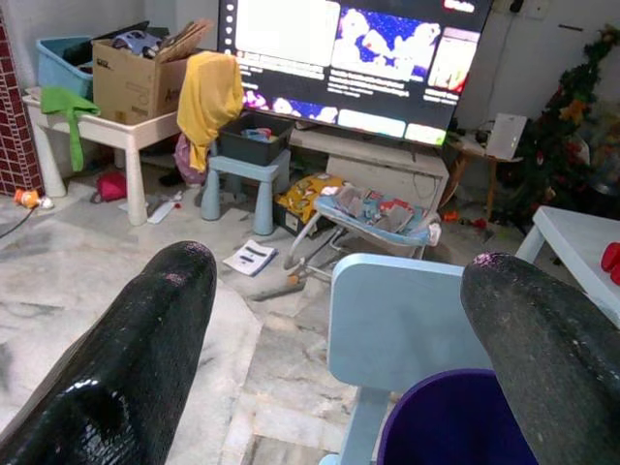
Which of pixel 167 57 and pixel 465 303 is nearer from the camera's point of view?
pixel 465 303

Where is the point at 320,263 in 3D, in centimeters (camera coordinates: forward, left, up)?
(157.5, -3.4, -14.0)

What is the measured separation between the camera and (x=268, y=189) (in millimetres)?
1605

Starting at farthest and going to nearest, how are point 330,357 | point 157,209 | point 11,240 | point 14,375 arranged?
point 157,209 → point 11,240 → point 14,375 → point 330,357

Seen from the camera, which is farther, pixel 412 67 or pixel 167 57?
pixel 412 67

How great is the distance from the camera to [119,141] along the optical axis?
4.754 feet

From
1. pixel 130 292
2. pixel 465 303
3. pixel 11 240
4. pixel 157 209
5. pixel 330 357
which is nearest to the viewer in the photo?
pixel 130 292

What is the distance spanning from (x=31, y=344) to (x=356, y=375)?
3.247ft

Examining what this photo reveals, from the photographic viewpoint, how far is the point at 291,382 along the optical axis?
1095 millimetres

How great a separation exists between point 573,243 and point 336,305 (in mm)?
869

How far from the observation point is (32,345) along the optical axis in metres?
1.072

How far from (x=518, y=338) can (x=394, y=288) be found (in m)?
0.433

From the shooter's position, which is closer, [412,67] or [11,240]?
[11,240]

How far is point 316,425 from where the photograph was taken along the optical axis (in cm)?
100.1

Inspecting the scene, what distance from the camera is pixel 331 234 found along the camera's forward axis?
1.755 meters

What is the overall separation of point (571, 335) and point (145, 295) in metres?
0.074

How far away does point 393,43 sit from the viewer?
1.794 m

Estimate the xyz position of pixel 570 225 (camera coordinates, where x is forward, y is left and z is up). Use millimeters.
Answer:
(1163, -775, 11)

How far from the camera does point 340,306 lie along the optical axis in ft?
1.703

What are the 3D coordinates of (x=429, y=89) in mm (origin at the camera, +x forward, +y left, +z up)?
(1871, -566, 670)

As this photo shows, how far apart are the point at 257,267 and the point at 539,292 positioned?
1442 mm

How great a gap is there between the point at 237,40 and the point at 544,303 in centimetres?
205.7

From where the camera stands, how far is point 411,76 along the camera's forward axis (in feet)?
6.081
